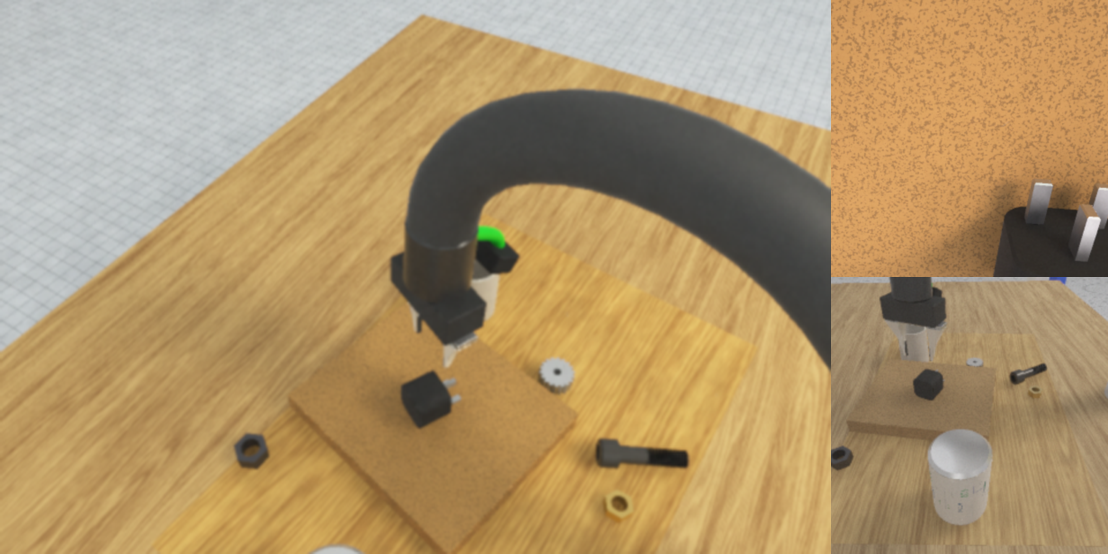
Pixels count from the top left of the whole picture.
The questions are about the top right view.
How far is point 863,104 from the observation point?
5.40 inches

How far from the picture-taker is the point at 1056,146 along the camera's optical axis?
0.148 m

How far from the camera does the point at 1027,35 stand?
132mm

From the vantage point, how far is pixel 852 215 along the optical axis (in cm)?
15.5

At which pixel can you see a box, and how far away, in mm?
[954, 136], 144 mm

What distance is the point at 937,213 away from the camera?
156mm

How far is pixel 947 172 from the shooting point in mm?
150

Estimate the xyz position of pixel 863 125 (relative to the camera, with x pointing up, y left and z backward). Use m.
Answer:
(0.005, 0.038, -0.140)

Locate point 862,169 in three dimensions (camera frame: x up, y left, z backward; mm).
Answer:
(-12, 40, -147)

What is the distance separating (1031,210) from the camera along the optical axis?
14.2cm

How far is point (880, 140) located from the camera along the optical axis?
0.143m

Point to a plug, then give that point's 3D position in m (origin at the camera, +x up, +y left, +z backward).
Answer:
(1058,276), at (-0.042, -0.027, -0.120)
